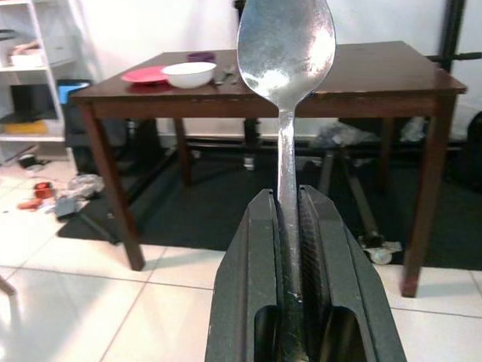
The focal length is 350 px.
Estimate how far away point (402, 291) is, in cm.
100.4
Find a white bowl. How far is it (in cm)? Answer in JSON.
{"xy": [191, 75], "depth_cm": 89.2}
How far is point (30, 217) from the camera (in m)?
1.504
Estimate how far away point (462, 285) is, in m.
1.026
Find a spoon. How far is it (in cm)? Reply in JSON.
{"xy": [285, 35], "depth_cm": 13.6}
